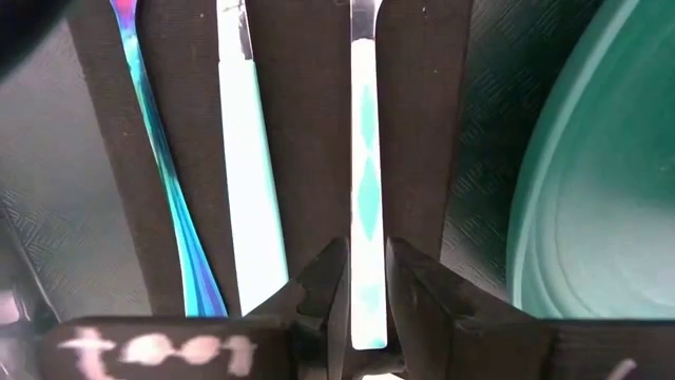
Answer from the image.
My fingers vs the plate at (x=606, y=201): how far apart, left to right? Use cm. No need to be exact. Use a full sentence.
For the fingers to line up with the plate, the hand should shift 10 cm right.
What is the current distance between the fingertips and the black napkin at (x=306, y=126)? Use cm. No need to be exact. Use a full sentence.
The distance separating the black napkin from the fingertips is 5 cm.
Estimate the camera's range to the plate. Use cm. No need to be exact. Use a full sentence.
Along the camera's viewing axis, the plate is 14 cm out.
